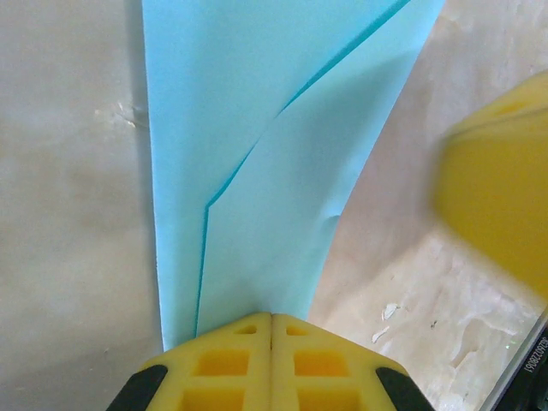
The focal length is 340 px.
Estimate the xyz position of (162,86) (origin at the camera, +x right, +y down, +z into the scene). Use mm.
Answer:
(-21, -24, 66)

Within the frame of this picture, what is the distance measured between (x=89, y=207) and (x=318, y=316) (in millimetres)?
76

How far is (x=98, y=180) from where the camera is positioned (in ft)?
0.207

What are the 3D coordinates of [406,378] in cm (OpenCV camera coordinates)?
(2.5, 3.1, 6.1)

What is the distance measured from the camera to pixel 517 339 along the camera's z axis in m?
0.252

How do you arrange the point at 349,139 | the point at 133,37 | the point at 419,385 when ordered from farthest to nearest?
the point at 419,385 > the point at 349,139 > the point at 133,37

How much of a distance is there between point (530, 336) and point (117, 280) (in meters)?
0.332

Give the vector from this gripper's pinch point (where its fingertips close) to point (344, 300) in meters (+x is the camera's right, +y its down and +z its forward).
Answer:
(0.025, -0.003, 0.021)

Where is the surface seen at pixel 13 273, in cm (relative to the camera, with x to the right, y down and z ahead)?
(-4.4, 1.1, 5.8)

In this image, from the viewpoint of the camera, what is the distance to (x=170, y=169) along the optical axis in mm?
70

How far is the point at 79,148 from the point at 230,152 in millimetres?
31

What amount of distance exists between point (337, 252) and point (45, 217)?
0.080 meters

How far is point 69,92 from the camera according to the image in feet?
0.189

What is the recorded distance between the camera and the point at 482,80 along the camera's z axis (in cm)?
14.6

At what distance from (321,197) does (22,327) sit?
0.075 metres

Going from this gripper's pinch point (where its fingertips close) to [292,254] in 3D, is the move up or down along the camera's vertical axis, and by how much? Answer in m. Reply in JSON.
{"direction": "up", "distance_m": 0.021}

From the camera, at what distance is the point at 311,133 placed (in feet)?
0.299

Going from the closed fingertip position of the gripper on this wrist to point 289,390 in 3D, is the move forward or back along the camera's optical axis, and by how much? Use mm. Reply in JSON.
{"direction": "back", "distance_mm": 37}

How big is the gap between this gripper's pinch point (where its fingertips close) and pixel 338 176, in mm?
49

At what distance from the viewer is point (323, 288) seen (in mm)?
107

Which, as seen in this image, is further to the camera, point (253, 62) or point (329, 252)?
point (329, 252)

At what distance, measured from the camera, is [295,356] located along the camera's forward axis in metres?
0.070

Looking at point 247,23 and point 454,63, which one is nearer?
point 247,23

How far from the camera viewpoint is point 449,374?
184 mm

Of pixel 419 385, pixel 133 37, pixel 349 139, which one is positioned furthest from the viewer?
pixel 419 385

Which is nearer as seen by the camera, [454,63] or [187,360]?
[187,360]

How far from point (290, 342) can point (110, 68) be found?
0.066 meters
